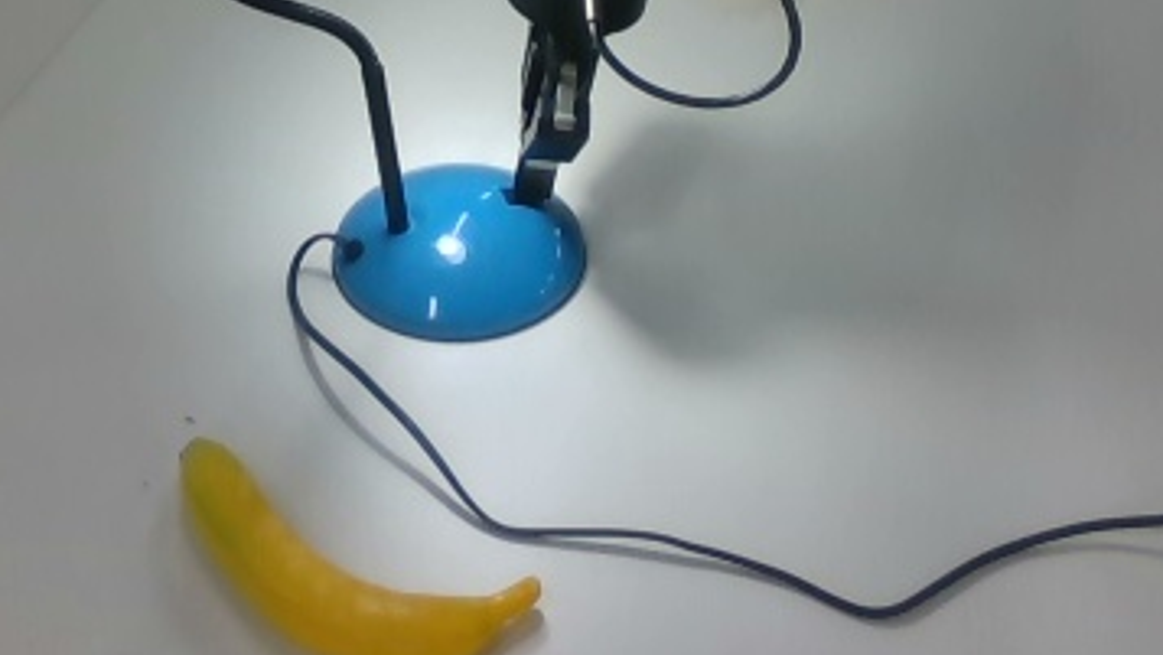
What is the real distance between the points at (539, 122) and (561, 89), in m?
0.021
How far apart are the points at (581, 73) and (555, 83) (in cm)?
1.5
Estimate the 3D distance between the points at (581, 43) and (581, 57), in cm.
0.8
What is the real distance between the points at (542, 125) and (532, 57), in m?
0.043
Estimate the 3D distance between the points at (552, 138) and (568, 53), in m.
0.042
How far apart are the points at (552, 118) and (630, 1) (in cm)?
6.9
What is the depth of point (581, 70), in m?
0.980
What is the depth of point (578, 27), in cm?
96.7
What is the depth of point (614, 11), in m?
0.967
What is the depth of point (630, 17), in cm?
97.6
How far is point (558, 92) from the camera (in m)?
0.983
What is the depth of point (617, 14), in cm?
96.8
